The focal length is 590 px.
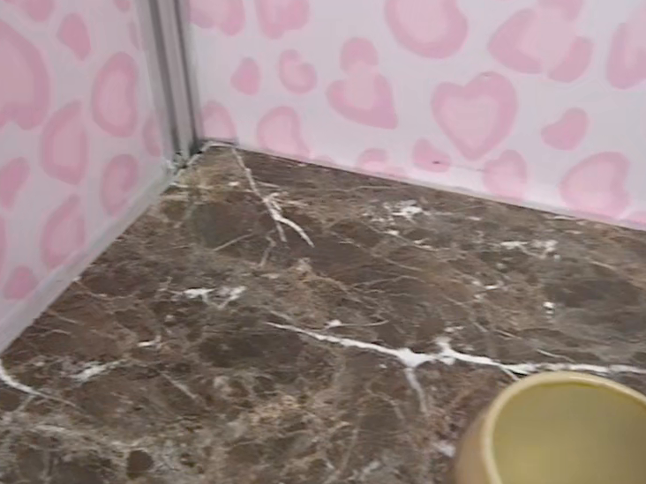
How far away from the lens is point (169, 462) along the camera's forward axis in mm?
322

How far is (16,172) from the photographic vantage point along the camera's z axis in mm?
467

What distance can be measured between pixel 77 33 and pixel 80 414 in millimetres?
303

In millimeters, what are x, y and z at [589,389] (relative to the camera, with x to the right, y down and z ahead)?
(111, 58, 244)

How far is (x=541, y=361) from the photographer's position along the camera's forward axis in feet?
1.248

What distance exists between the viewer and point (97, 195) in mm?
559

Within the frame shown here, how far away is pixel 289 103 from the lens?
0.594m

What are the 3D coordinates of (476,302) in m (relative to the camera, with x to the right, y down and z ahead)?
(0.110, 0.042, 0.424)

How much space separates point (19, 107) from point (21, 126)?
0.043ft

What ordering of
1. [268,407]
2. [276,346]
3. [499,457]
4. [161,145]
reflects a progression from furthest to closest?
[161,145]
[276,346]
[268,407]
[499,457]

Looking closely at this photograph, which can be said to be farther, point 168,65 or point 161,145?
point 161,145

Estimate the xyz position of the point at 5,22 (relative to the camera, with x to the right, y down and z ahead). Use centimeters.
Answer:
(-22.6, -14.4, 43.7)

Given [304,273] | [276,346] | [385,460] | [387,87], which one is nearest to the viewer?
[385,460]

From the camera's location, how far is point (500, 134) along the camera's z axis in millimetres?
534

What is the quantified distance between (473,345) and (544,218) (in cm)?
16.4

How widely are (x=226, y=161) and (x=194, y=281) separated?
16.8 cm

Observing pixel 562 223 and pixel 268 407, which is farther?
pixel 562 223

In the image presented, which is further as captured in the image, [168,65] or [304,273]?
[168,65]

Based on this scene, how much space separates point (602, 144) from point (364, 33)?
0.221 meters

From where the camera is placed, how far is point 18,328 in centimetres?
40.7

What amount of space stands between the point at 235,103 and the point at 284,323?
0.285m

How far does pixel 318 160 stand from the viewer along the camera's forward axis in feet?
1.948

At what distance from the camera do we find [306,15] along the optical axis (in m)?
0.544
